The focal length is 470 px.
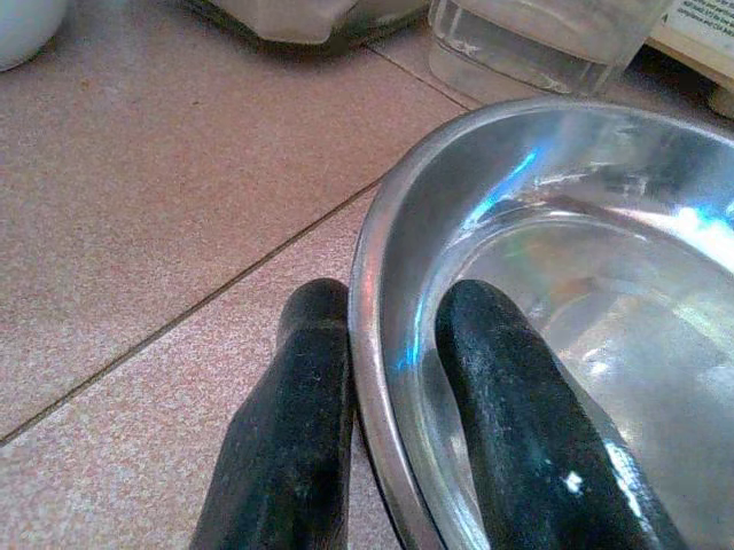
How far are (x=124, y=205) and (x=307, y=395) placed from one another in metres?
0.097

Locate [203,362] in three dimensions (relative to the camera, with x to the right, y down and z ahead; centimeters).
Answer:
(-3.8, 2.1, 10.9)

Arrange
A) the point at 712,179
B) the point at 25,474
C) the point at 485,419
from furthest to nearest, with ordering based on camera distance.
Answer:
the point at 712,179 → the point at 25,474 → the point at 485,419

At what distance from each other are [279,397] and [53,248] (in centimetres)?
9.1

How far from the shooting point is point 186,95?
0.535ft

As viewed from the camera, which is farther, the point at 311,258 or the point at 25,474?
the point at 311,258

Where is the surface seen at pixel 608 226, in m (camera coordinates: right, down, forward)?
(0.085, -0.017, 0.161)

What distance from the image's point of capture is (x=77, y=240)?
0.122 m

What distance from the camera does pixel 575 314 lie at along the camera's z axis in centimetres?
14.0

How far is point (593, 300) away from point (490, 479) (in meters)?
0.102

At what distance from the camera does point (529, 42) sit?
7.08 inches

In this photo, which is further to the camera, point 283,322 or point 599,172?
point 599,172

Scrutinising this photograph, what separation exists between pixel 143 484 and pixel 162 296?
45 millimetres

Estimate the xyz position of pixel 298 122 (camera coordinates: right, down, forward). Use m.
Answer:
(-0.024, -0.055, 0.167)

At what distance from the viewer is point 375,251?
100 millimetres

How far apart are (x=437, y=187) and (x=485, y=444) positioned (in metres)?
0.080

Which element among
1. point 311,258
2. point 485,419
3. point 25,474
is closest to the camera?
point 485,419

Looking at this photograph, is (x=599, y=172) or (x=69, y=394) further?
(x=599, y=172)

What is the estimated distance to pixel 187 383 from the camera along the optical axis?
0.105 metres

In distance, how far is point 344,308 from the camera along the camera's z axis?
92mm

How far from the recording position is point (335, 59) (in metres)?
0.194

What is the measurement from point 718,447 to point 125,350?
151mm

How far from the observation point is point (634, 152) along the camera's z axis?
0.155 metres
